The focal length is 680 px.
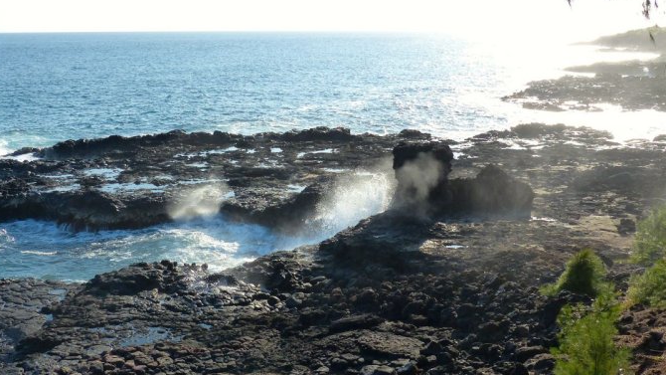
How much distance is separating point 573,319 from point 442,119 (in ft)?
174

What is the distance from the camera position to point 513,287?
2027 centimetres

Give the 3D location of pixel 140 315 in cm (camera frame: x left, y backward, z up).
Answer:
(615, -2186, -410)

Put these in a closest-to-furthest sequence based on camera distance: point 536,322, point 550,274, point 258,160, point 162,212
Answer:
point 536,322 < point 550,274 < point 162,212 < point 258,160

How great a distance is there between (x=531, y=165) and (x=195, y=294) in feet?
78.9

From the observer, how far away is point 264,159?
44028 millimetres

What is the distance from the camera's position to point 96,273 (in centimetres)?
2758

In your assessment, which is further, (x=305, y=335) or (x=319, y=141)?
(x=319, y=141)

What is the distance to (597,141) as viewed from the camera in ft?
157

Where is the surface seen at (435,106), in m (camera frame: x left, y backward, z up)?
(-11.48, -76.39, 8.98)

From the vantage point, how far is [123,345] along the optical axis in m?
20.1

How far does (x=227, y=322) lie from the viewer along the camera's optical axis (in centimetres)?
2118

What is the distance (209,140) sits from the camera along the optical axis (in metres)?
50.0

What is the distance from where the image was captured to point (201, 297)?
23.0 metres

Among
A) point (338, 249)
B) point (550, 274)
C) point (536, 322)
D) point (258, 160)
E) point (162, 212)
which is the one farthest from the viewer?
point (258, 160)

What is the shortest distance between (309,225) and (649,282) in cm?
1845

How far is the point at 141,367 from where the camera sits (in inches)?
707

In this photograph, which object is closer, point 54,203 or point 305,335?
point 305,335

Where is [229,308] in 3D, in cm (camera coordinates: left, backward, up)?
(339, -2232, -396)

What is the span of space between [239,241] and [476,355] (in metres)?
16.2

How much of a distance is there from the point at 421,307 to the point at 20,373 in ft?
37.3

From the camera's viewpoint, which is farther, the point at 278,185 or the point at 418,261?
the point at 278,185

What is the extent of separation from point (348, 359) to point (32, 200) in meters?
24.2
